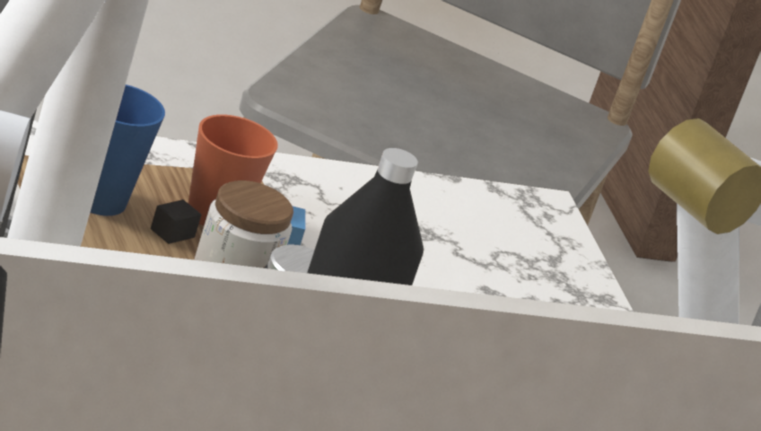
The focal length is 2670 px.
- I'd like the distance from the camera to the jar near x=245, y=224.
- 2.49 m.
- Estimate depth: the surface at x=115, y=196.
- 2.60 m.
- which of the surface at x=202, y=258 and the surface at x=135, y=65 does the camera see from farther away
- The surface at x=135, y=65.
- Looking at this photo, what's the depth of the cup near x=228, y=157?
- 2.59 m.
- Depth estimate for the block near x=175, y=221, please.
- 2.58 m.
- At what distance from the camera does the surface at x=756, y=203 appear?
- 2.25 m.
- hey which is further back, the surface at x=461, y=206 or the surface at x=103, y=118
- The surface at x=461, y=206.
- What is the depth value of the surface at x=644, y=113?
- 4.34 m.
